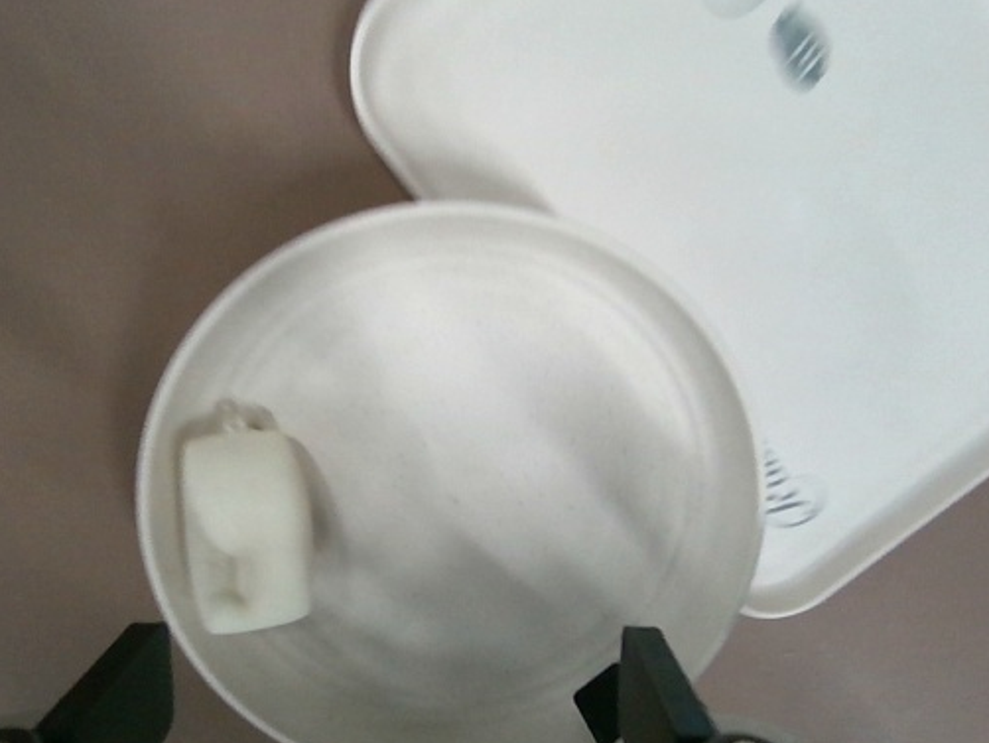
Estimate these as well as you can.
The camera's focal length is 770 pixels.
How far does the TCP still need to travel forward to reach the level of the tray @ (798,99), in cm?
10.9cm forward.

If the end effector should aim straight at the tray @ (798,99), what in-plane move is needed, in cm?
13.2cm to the right and 15.0cm up to line up with the tray @ (798,99).

